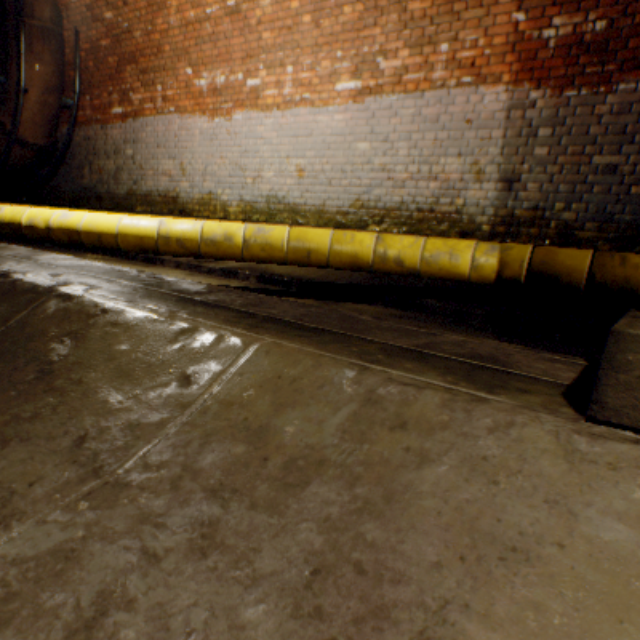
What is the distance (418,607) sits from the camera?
932mm

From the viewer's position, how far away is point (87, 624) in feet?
2.82

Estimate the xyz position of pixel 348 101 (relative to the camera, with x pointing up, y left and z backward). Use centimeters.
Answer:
(284, -30, -716)

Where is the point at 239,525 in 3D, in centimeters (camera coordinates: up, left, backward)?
(-47, 19, -112)

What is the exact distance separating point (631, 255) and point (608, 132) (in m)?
1.56

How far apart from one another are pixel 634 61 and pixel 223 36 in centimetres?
535

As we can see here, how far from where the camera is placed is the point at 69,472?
1285 millimetres

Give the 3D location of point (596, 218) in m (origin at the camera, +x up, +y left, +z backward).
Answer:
(1.01, -2.77, -5.86)

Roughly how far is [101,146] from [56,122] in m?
0.94

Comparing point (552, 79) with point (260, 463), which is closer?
point (260, 463)

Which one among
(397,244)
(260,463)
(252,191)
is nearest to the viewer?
(260,463)

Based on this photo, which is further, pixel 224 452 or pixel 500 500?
pixel 224 452

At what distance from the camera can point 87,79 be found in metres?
9.96

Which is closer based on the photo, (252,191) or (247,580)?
(247,580)

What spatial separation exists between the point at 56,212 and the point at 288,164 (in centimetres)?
341

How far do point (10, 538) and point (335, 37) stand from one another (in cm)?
735

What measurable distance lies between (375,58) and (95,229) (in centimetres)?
407

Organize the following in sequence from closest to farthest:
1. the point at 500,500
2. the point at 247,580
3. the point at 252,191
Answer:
the point at 247,580
the point at 500,500
the point at 252,191

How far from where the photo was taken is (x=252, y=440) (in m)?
1.36

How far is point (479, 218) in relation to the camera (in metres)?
6.46

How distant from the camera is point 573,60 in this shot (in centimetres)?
580

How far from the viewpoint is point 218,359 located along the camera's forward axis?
1.67m

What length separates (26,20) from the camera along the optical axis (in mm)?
8848
